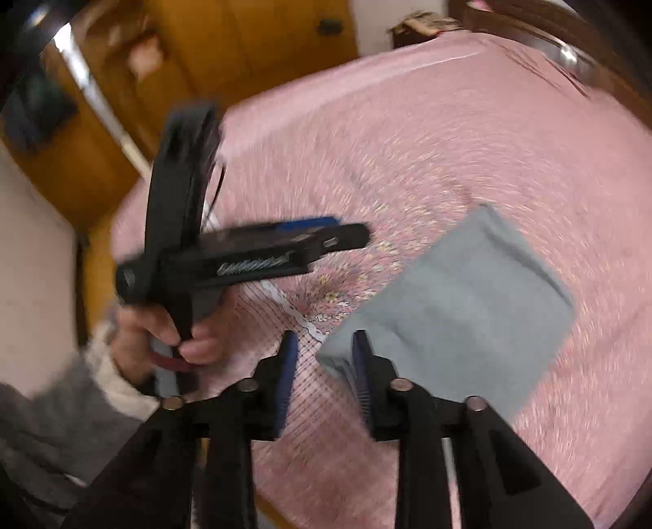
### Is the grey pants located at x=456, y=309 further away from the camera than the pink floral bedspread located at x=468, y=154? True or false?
False.

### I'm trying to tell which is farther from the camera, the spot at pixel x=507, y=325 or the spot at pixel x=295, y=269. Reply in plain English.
Of the spot at pixel x=507, y=325 and the spot at pixel x=295, y=269, the one with the larger depth is the spot at pixel x=507, y=325.

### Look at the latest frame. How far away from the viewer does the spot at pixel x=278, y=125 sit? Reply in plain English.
The estimated depth of the spot at pixel x=278, y=125 from the camera is 39 cm.

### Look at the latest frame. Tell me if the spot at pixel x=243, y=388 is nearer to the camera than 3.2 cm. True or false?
False.

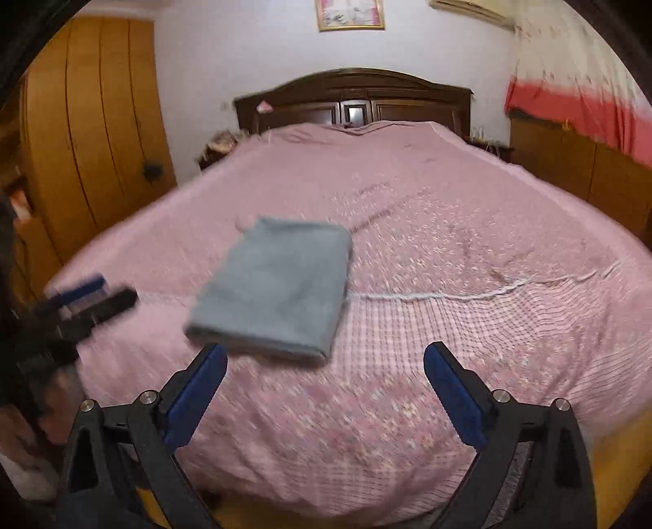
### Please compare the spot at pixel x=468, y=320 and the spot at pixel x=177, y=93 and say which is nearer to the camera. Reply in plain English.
Depth-wise, of the spot at pixel x=468, y=320 and the spot at pixel x=177, y=93, the nearer is the spot at pixel x=468, y=320.

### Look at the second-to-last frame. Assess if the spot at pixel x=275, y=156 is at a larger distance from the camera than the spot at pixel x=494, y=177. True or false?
True.

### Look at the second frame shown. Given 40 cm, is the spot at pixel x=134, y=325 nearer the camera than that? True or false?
True.

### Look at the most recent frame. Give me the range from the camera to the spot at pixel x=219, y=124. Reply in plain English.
Relative to the camera, the spot at pixel x=219, y=124 sits at a depth of 181 cm.

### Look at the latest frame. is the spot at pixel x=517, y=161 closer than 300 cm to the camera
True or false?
True.

